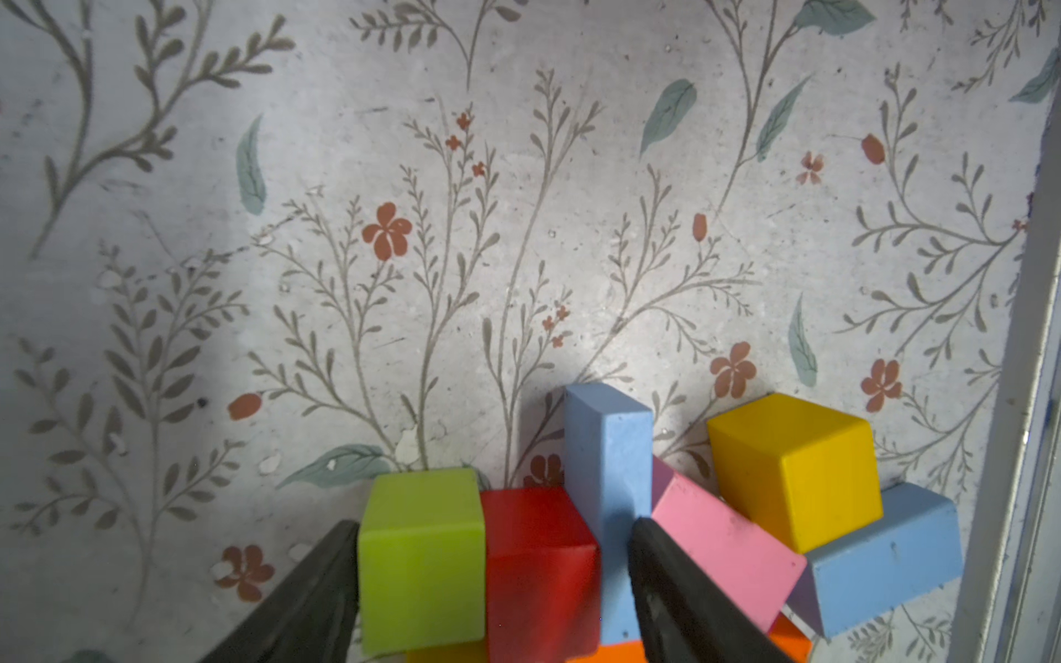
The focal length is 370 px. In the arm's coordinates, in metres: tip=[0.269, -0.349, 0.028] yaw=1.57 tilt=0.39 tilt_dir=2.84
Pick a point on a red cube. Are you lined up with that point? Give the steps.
Red cube: at (537, 562)
Where the gripper would land: (504, 538)
Offset right in the image: about 0.007 m
Offset up in the image: about -0.001 m
Image right, in the arm's axes = (cos(yaw), sin(yaw)) = (cos(1.57), sin(1.57)) = (0.001, 1.000)
Image up, in the arm's axes = (-sin(yaw), cos(yaw)) = (-1.000, 0.001)
Move = offset right * image right + offset up * image up = 0.007 * (0.001, 1.000) + (-0.001) * (-1.000, 0.001) = (0.001, 0.007) m
Target = tip + move = (0.269, -0.349) + (0.001, 0.007) = (0.270, -0.342) m
Distance to move = sqrt(0.001^2 + 0.007^2) = 0.007 m
Lined up (within 0.02 m)? 0.007 < 0.02, so yes
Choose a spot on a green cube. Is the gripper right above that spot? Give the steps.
Green cube: at (421, 556)
Where the gripper would land: (504, 538)
Offset right in the image: about -0.020 m
Offset up in the image: about 0.004 m
Image right, in the arm's axes = (cos(yaw), sin(yaw)) = (cos(1.57), sin(1.57)) = (0.001, 1.000)
Image up, in the arm's axes = (-sin(yaw), cos(yaw)) = (-1.000, 0.001)
Move = offset right * image right + offset up * image up = -0.020 * (0.001, 1.000) + 0.004 * (-1.000, 0.001) = (-0.004, -0.020) m
Target = tip + move = (0.269, -0.349) + (-0.004, -0.020) = (0.265, -0.369) m
Distance to move = sqrt((-0.004)^2 + (-0.020)^2) = 0.02040 m
Lined up (within 0.02 m)? 0.02040 >= 0.02, so no
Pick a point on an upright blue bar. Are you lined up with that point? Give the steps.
Upright blue bar: at (608, 447)
Where the gripper would land: (504, 538)
Offset right in the image: about 0.025 m
Offset up in the image: about 0.023 m
Image right, in the arm's axes = (cos(yaw), sin(yaw)) = (cos(1.57), sin(1.57)) = (0.001, 1.000)
Image up, in the arm's axes = (-sin(yaw), cos(yaw)) = (-1.000, 0.001)
Move = offset right * image right + offset up * image up = 0.025 * (0.001, 1.000) + 0.023 * (-1.000, 0.001) = (-0.023, 0.025) m
Target = tip + move = (0.269, -0.349) + (-0.023, 0.025) = (0.246, -0.324) m
Distance to move = sqrt((-0.023)^2 + 0.025^2) = 0.034 m
Lined up (within 0.02 m)? 0.034 >= 0.02, so no
